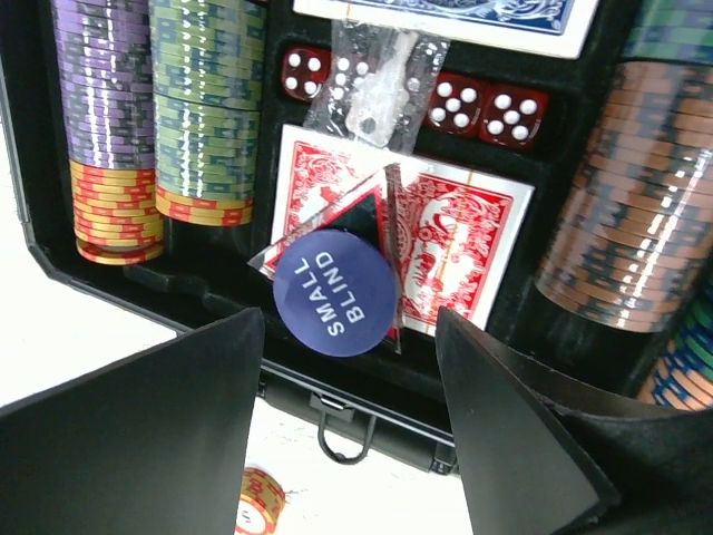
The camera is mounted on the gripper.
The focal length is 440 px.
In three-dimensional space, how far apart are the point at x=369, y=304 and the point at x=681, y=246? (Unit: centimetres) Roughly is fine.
Roughly 9 centimetres.

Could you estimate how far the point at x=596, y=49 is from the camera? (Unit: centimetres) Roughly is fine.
Depth: 12 centimetres.

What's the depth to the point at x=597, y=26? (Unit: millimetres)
About 117 millimetres.

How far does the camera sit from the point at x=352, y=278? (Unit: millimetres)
Its depth is about 154 millimetres.

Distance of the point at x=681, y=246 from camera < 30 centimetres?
Yes.

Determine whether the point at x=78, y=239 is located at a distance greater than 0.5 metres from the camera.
No.

